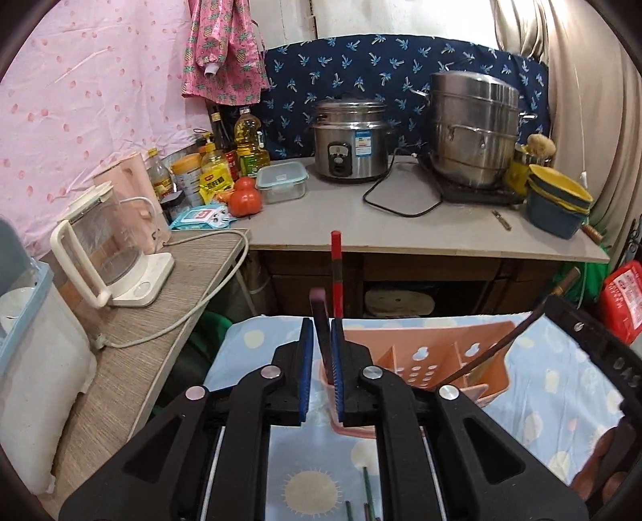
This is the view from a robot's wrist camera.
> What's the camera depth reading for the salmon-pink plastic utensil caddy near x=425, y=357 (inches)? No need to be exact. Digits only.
9
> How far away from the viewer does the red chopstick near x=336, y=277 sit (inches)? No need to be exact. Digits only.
8
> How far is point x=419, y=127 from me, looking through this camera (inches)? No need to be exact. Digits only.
33
